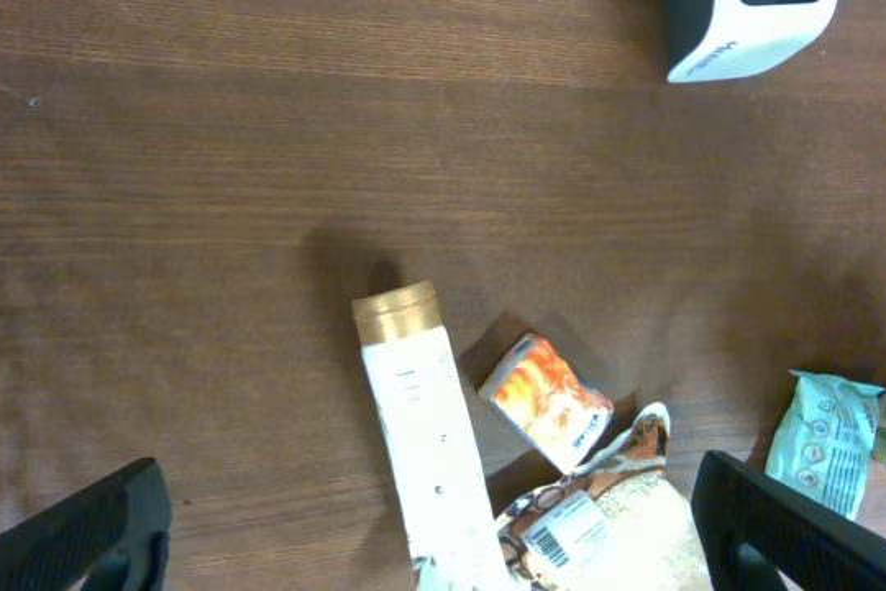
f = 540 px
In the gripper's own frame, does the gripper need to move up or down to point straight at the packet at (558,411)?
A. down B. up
A.
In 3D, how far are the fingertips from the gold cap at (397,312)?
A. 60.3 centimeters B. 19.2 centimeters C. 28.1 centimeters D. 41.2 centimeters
B.
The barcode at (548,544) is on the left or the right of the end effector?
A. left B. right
B.
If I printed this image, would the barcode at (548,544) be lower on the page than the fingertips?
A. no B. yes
B.
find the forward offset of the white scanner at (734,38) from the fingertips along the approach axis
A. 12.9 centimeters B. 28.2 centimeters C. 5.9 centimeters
B.
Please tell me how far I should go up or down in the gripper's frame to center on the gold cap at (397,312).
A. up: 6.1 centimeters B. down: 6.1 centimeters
B.
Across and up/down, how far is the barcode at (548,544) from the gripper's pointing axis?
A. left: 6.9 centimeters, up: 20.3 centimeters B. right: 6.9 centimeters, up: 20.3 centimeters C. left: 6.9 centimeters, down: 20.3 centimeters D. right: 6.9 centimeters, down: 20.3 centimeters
D.
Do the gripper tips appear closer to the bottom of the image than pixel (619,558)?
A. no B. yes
A.
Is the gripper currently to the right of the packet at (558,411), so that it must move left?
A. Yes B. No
B.
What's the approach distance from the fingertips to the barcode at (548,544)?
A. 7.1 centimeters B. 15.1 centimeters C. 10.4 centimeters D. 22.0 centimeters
B.
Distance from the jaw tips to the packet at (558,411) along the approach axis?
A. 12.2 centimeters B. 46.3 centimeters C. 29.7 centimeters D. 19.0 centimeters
D.
